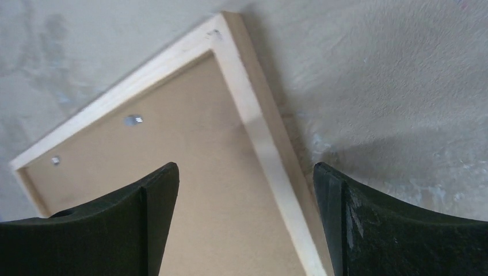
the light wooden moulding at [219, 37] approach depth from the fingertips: 58 mm.
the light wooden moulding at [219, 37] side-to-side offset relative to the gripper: 16 mm left.
